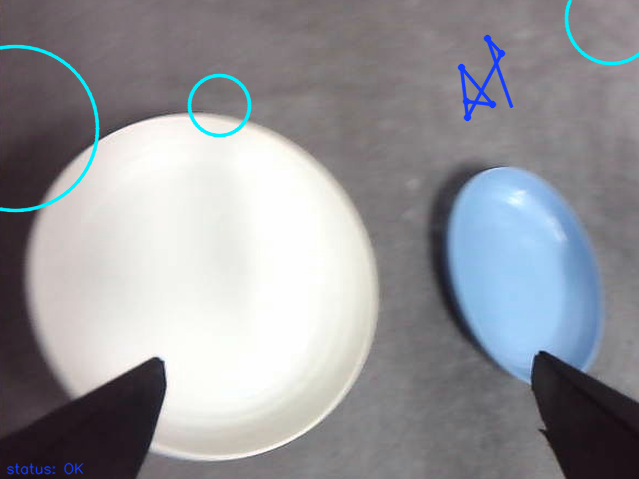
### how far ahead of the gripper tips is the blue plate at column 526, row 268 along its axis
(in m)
0.324 m

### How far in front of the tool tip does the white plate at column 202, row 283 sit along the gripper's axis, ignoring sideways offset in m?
0.173 m

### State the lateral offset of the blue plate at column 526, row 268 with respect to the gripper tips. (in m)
0.162 m to the right

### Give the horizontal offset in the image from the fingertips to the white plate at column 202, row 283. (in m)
0.092 m to the left

